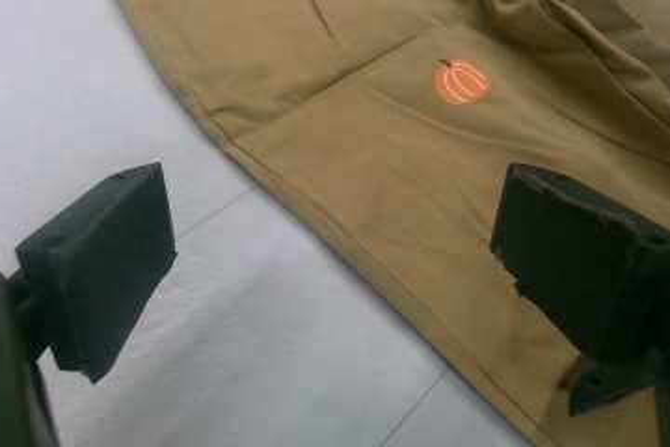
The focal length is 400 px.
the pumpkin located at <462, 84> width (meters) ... 0.024
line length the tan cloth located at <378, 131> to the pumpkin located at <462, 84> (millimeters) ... 46
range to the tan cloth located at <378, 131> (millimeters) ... 165
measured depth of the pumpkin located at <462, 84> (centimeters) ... 17.6
